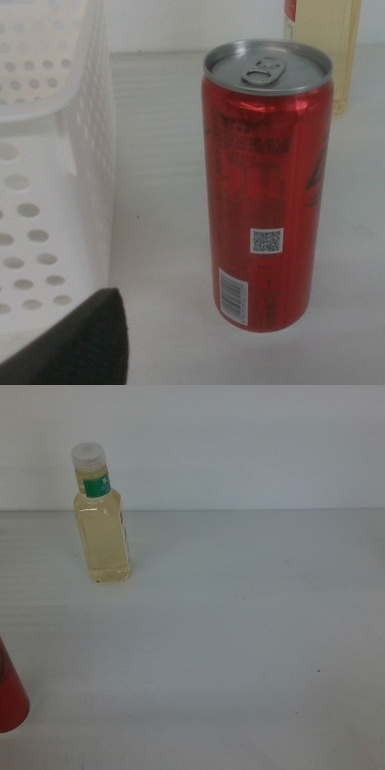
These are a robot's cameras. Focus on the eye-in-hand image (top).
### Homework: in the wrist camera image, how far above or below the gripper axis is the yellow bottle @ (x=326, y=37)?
Up: 4.7 cm.

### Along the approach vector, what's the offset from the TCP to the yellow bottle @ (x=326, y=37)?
Approximately 34.0 cm.

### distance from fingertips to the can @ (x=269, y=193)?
Approximately 8.7 cm.

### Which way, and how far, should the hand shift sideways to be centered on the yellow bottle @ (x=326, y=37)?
Right: 5.3 cm.

